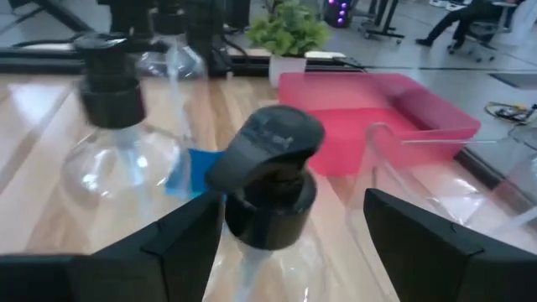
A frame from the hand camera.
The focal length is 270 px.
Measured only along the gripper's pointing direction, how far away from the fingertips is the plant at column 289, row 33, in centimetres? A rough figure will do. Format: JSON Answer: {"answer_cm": 42}
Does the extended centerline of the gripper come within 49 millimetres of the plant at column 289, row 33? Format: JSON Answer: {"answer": false}
